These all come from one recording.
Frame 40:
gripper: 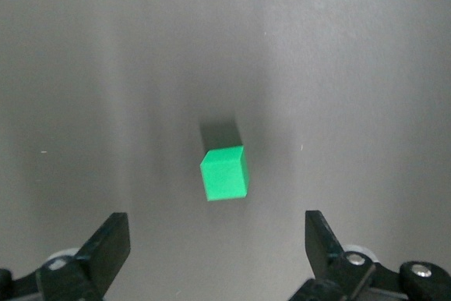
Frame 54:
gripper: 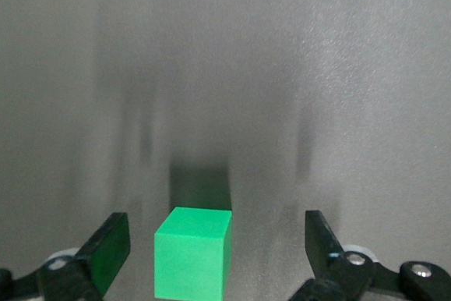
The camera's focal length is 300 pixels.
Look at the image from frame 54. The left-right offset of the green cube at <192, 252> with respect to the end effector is 1 centimeter left.
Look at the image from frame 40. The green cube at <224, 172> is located 10 centimeters from the end effector's fingertips.
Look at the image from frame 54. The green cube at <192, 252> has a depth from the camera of 15 centimeters.
